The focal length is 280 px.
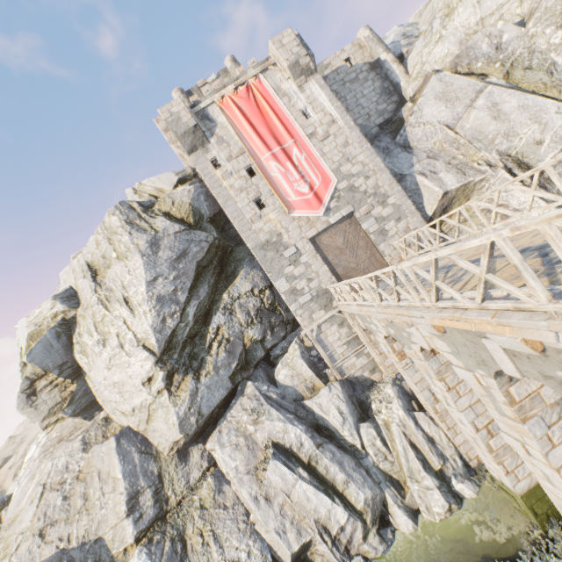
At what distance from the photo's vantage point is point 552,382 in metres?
4.25

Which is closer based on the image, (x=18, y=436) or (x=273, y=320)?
(x=273, y=320)

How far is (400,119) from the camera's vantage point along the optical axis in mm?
18625

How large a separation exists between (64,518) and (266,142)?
2229cm

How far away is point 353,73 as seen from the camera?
19.6 metres

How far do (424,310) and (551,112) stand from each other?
15.4m

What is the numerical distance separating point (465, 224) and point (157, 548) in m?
21.9

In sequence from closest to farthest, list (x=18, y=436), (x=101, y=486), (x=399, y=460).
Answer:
(x=399, y=460) < (x=101, y=486) < (x=18, y=436)

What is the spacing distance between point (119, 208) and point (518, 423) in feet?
66.5

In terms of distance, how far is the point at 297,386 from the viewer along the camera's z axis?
1533cm

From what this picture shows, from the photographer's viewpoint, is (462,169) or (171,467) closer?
(171,467)

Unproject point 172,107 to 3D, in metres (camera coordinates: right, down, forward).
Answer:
(-6.08, -9.73, 15.76)

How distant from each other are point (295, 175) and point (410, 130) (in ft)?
27.9

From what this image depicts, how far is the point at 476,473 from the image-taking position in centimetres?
1138

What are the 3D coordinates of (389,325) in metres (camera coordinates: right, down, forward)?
(3.84, 1.57, 9.94)

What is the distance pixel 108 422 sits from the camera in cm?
1728

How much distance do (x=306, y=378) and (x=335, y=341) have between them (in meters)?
2.56

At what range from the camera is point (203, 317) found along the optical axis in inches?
629

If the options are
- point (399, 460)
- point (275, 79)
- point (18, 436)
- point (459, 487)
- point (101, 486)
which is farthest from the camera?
point (18, 436)

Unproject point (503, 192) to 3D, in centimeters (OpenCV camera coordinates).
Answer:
(1146, -454, 1447)

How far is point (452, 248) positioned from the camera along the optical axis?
4059 mm

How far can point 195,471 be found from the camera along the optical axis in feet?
46.6

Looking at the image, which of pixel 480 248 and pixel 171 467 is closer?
pixel 480 248
